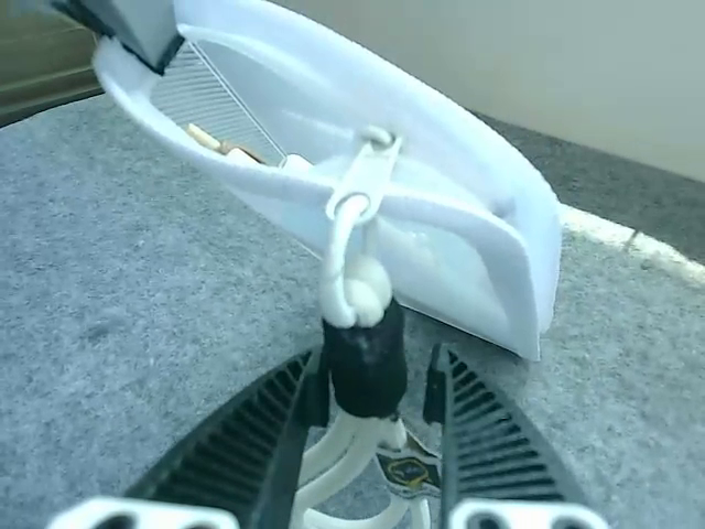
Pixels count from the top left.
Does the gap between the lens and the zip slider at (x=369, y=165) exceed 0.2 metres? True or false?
false
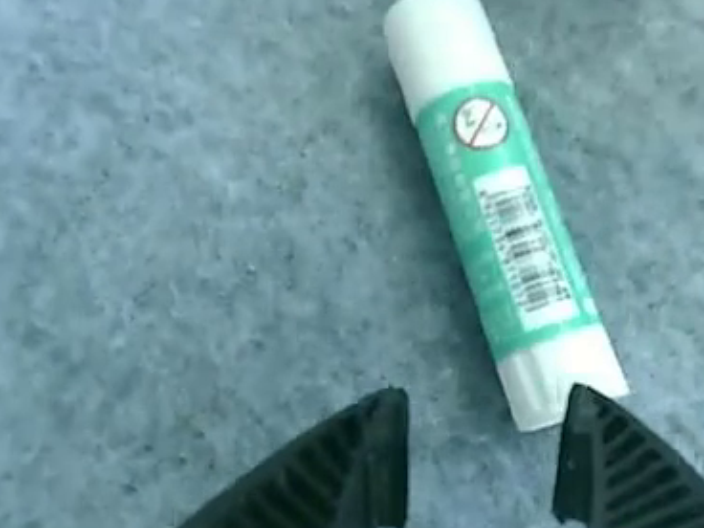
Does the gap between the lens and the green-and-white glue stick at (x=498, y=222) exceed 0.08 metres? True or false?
true
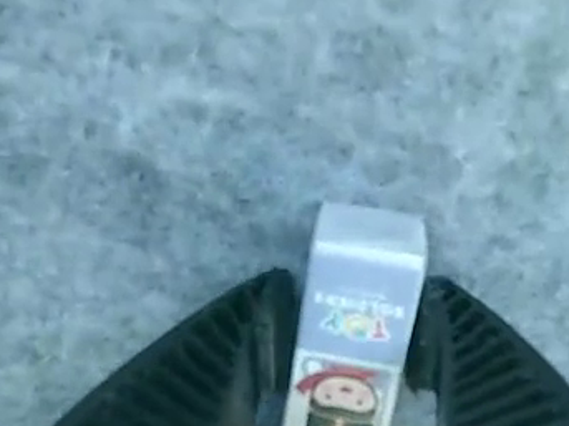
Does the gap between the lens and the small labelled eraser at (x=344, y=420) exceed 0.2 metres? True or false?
false
